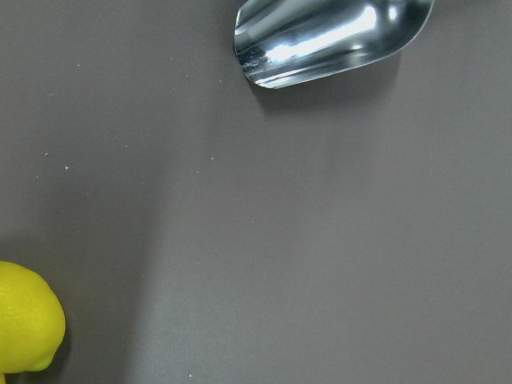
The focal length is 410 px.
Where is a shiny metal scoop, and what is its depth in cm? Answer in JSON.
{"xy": [334, 35], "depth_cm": 31.0}
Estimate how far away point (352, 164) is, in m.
0.337
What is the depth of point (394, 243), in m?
0.340
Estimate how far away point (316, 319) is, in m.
0.342
